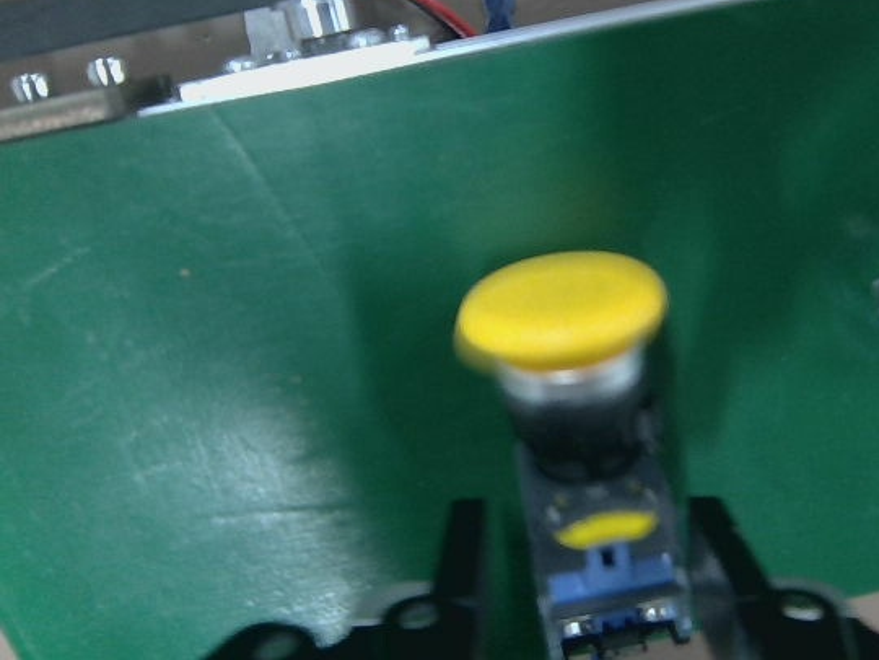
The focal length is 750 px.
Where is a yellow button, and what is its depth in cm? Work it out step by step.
Pixel: (562, 310)
Opposite edges: (457, 321), (666, 300)
Size in the image = sqrt((666 - 457)^2 + (321 - 300)^2) = 210 px
Actual size: about 4.1 cm
Depth = focal length * actual size / size in the image = 750 * 4.1 / 210 = 14.6 cm
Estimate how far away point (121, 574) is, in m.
0.173
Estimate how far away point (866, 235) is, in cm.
15.5
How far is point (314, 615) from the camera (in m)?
0.180
